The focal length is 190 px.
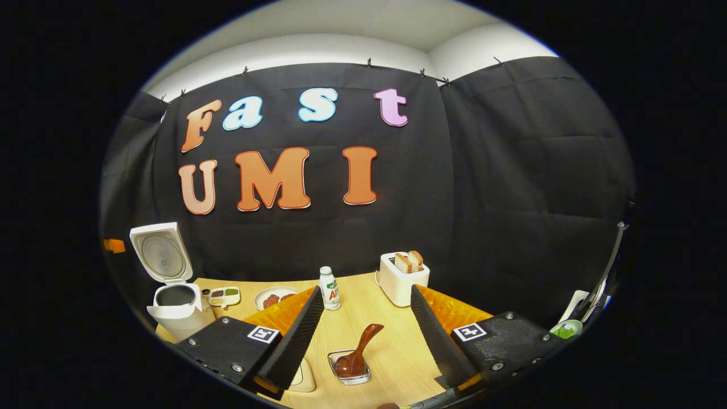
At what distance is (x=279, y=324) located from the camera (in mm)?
79

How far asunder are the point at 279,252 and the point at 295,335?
82.7 centimetres

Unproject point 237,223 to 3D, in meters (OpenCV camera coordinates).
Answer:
(-0.610, 0.084, 0.716)

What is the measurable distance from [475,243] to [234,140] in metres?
1.341

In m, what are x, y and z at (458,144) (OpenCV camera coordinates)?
(0.533, -0.408, 0.874)

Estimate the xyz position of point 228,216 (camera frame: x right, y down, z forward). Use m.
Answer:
(-0.659, 0.044, 0.698)

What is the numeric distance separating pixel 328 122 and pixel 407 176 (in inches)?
19.53

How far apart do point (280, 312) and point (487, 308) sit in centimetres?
105.4

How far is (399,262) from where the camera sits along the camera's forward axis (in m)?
0.579

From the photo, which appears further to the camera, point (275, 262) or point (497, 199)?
point (275, 262)

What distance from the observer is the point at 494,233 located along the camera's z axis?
0.703m

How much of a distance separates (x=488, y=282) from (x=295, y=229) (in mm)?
1014

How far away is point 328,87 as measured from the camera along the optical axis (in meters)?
0.723

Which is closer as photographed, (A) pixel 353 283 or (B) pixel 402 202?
(A) pixel 353 283

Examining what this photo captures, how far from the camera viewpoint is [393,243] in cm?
94.0

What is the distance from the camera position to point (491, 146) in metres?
0.684

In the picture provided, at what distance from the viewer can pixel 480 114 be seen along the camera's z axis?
698mm

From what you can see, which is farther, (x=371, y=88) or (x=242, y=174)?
(x=371, y=88)

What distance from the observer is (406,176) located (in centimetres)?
89.9

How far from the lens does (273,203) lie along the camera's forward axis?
751 millimetres

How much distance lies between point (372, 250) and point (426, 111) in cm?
94.4
